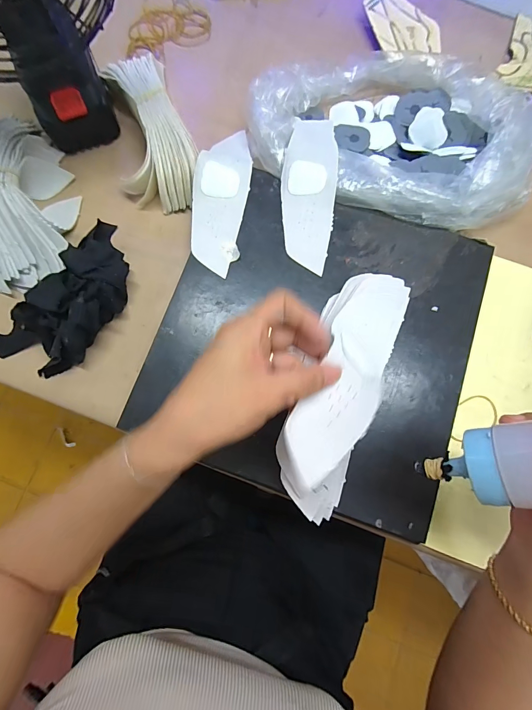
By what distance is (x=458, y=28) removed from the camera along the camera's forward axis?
455 mm

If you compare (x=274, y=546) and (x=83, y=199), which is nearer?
(x=83, y=199)

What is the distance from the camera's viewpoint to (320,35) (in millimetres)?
434

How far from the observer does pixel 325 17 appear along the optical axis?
0.437 m

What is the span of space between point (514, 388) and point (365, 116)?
1.157 ft

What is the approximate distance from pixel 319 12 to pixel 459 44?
0.613 feet

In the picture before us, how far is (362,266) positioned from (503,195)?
6.35 inches

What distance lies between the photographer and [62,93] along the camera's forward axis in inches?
13.45

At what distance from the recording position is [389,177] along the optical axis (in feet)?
1.127

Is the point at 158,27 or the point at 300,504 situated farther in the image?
the point at 158,27

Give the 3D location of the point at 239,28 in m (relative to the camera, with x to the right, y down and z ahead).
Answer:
(-0.034, -0.417, 0.438)

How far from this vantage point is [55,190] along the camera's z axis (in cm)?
38.7

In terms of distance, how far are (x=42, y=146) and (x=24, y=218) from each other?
0.358ft

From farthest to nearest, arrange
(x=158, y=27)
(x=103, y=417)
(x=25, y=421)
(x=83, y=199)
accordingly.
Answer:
1. (x=25, y=421)
2. (x=158, y=27)
3. (x=83, y=199)
4. (x=103, y=417)

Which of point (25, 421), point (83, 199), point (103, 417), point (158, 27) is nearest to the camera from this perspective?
point (103, 417)

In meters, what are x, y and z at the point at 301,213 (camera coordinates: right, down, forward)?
(0.038, -0.148, 0.358)

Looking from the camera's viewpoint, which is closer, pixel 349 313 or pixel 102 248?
pixel 349 313

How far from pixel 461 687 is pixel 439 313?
31.4 cm

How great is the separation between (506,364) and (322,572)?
13.34 inches

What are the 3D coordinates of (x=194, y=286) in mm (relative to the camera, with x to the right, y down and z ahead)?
(-72, -69, 344)

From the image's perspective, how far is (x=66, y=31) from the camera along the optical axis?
0.316 metres

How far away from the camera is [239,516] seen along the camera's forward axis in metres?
0.460

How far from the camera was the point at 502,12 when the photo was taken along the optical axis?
18.02 inches
